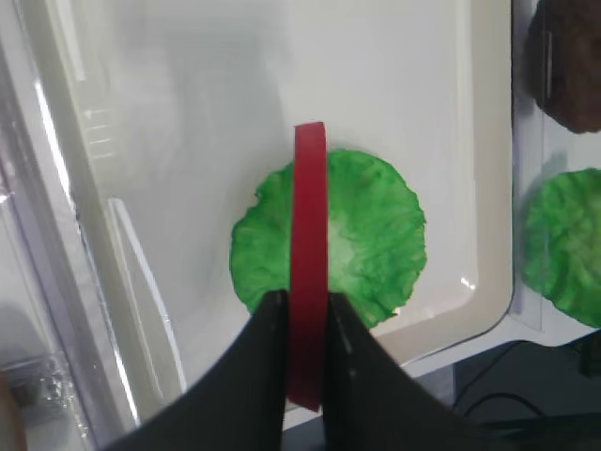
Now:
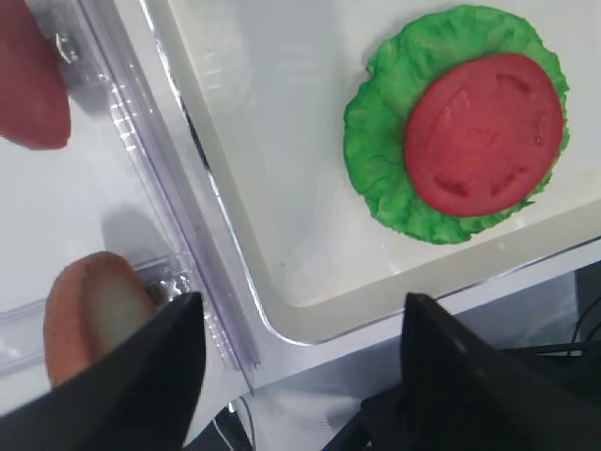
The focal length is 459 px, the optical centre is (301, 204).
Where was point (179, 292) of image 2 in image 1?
[49, 395]
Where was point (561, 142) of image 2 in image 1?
[418, 266]
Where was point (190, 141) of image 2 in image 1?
[79, 244]
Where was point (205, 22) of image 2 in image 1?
[108, 137]
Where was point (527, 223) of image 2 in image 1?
[395, 328]
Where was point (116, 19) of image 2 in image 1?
[17, 128]
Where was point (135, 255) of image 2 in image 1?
[6, 354]
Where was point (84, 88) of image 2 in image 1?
out of view
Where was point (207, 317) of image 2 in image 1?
[77, 419]
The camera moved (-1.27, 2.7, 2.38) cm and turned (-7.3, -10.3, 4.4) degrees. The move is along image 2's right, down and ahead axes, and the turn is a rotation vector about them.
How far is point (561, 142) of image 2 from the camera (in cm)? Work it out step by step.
Match in image 1: (418, 266)
Lens distortion: small
Corrected for the turn = (418, 266) rotated by (7.3, 10.3, -4.4) degrees = (512, 196)
Disparity in y = 196 - 142 = 54 px
Pixels from centre = 196 - 204 = -8 px
Depth = (focal length * move down - pixels from centre * move ahead) / disparity = (459 * 2.7 - (-8) * 2.38) / 54 = (1239.3 - (-19.04)) / 54 = 1258.34 / 54 = 23.3 cm
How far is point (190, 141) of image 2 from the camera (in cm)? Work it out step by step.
Match in image 1: (79, 244)
Lens distortion: small
Corrected for the turn = (79, 244) rotated by (7.3, 10.3, -4.4) degrees = (176, 197)
Disparity in y = 197 - 141 = 56 px
Pixels from centre = 197 - 204 = -7 px
Depth = (focal length * move down - pixels from centre * move ahead) / disparity = (459 * 2.7 - (-7) * 2.38) / 56 = (1239.3 - (-16.66)) / 56 = 1255.96 / 56 = 22.4 cm
